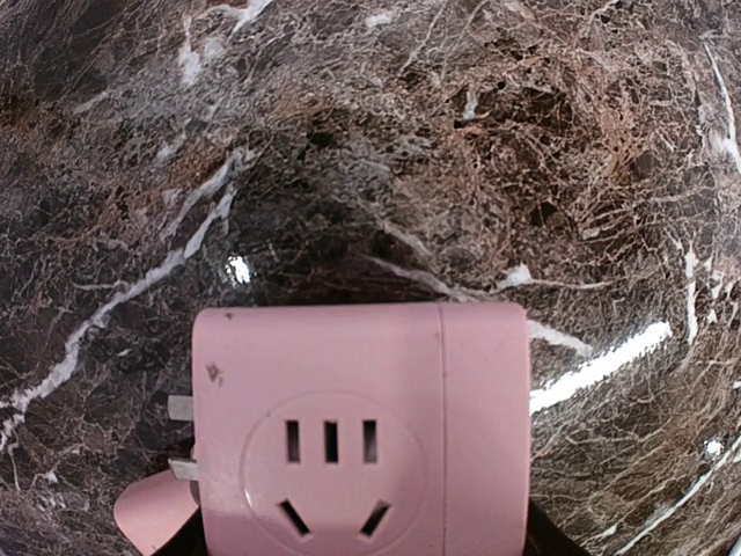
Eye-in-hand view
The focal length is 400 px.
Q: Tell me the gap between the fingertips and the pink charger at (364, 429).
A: around 3.7 cm
